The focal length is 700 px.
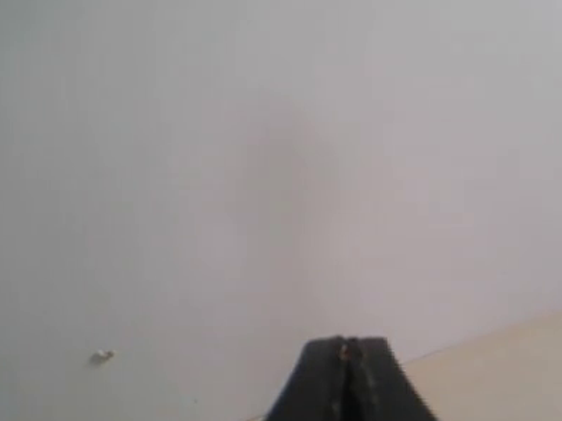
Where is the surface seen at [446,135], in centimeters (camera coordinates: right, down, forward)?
(20.7, -9.4, 86.1)

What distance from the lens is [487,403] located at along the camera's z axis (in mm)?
775

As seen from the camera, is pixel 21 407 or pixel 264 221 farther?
pixel 264 221

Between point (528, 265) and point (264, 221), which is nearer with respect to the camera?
point (264, 221)

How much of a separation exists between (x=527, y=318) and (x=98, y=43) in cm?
68.9

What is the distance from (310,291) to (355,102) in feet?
0.737

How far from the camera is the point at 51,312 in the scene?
69.0cm

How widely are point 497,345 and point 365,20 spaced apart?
0.460 m

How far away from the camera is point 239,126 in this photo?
0.736 metres

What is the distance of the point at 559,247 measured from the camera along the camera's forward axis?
99.4 cm

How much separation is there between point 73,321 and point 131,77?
9.54 inches

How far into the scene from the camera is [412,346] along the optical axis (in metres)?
0.900

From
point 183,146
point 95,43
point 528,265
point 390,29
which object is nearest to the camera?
point 95,43

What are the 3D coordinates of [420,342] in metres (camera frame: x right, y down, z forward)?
(0.183, 0.173, 0.905)

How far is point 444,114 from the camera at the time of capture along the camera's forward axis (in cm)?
85.4

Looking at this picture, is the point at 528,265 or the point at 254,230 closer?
the point at 254,230

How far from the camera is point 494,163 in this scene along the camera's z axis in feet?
2.973

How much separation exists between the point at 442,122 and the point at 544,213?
0.770ft

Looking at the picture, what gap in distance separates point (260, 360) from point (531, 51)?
0.527 meters

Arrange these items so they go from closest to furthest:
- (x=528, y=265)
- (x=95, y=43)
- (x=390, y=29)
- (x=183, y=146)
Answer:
(x=95, y=43) < (x=183, y=146) < (x=390, y=29) < (x=528, y=265)

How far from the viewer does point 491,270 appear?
94.0cm

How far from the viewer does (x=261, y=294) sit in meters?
0.784

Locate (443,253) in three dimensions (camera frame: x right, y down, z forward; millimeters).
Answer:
(211, 55, 895)
